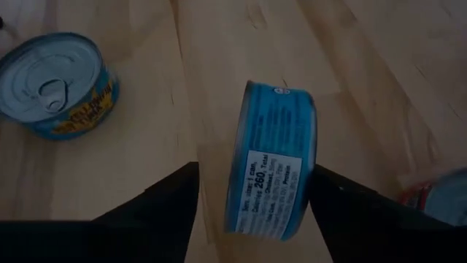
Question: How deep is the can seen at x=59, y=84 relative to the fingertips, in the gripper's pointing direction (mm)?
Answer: Something like 79 mm.

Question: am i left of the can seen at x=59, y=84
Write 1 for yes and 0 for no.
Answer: 0

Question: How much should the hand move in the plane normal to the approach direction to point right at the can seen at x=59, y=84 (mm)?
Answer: It's 141 mm to the left and 31 mm up in the gripper's frame.

